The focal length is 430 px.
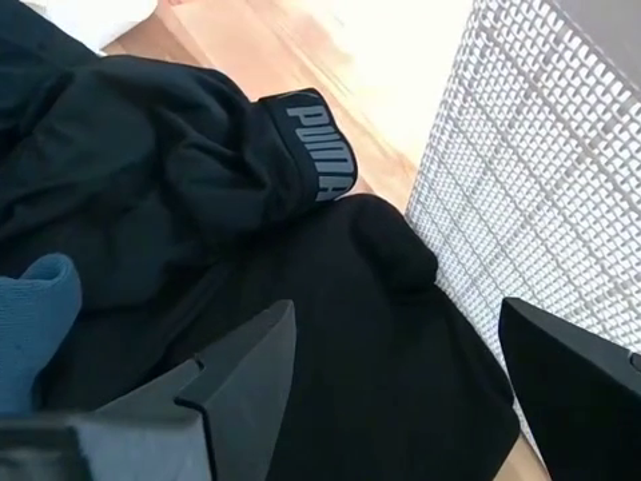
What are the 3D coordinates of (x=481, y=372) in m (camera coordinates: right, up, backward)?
(0.100, -0.082, -0.262)

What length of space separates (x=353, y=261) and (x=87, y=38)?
280 mm

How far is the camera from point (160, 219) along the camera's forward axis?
22.2 cm

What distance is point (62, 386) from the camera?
205 millimetres

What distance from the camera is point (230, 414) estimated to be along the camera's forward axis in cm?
6.8

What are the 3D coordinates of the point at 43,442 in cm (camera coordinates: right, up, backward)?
(-2.3, -1.7, -3.8)

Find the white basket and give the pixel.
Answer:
(596,187)

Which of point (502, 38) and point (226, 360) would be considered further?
point (502, 38)

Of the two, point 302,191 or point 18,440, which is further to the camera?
point 302,191

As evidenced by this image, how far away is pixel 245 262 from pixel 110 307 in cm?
7.0

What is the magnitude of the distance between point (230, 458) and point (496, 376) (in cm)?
23.3

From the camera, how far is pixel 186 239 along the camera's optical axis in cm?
23.1

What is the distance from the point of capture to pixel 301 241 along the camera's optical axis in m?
0.265

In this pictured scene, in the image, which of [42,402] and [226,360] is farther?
[42,402]

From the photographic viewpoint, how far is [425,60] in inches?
16.07

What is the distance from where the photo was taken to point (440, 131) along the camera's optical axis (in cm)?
22.6

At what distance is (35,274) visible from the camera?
19.6cm

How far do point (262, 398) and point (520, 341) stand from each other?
5.5cm
